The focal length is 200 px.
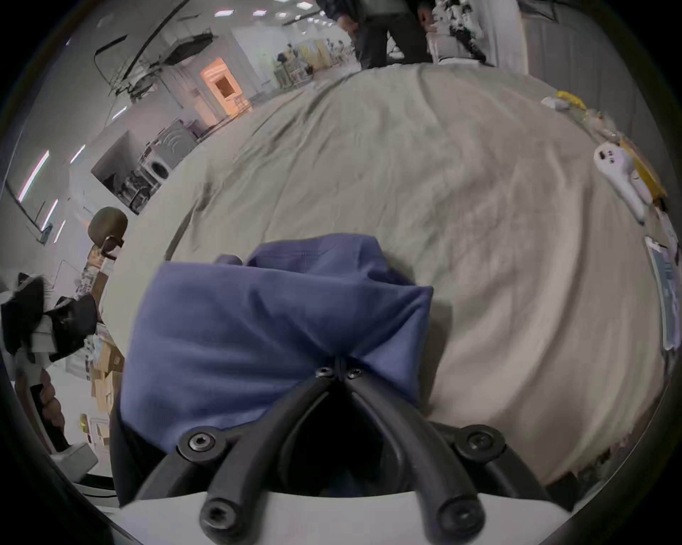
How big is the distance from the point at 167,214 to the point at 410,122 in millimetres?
433

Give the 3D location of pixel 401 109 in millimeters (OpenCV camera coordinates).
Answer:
(83, -223, 207)

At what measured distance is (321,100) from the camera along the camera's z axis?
0.294m

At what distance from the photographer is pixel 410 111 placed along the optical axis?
0.200 meters

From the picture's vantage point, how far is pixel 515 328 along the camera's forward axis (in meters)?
0.089

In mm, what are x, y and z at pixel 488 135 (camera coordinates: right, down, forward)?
(163, -153, 149)

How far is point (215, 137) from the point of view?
42.7 cm

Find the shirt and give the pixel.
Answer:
[258, 323]

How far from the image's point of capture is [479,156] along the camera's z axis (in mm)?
140

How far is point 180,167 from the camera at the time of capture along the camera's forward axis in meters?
0.433

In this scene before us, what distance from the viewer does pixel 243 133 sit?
329mm

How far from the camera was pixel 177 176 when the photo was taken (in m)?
0.392

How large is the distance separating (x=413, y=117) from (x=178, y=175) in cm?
57.3
